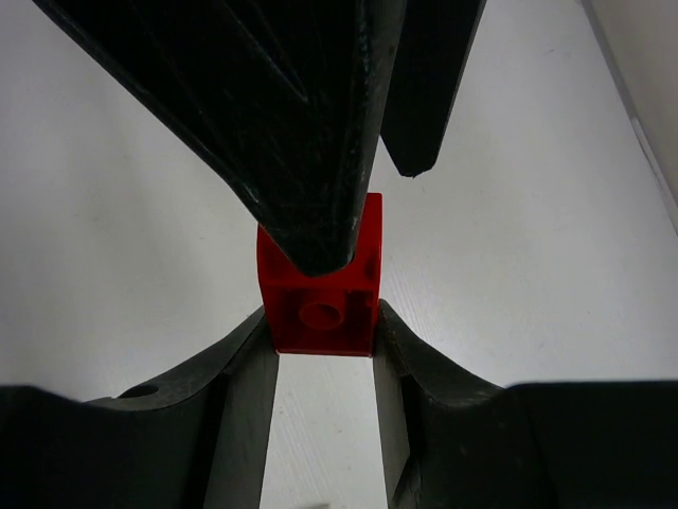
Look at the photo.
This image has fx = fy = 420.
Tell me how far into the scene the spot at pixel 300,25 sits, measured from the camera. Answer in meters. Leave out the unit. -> 0.063
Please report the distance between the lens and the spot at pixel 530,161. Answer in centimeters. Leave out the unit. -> 45.6
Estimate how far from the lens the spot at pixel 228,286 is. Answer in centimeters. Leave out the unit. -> 39.1
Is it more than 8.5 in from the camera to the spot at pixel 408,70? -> nope
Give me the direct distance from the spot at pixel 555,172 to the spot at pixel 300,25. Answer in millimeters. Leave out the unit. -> 469
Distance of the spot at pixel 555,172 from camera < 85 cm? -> yep
